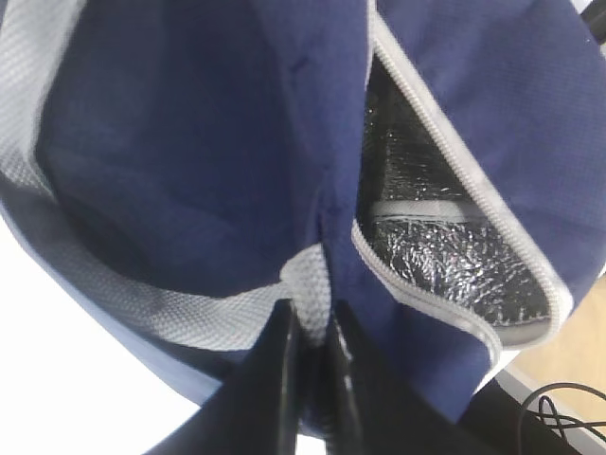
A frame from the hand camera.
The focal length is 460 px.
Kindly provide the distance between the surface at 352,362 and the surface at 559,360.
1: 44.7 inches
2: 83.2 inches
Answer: 1
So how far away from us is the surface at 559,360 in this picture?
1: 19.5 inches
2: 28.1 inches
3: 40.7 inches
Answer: 3
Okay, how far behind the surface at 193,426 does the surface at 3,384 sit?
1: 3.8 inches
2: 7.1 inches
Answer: 2
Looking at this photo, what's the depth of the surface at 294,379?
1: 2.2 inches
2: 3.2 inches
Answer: 2
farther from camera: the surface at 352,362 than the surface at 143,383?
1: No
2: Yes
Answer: 1
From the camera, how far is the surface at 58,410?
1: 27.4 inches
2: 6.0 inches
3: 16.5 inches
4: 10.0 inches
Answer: 4
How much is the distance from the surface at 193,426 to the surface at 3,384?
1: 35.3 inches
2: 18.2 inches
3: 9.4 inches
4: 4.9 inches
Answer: 3
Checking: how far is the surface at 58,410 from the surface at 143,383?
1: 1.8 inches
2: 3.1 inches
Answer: 1
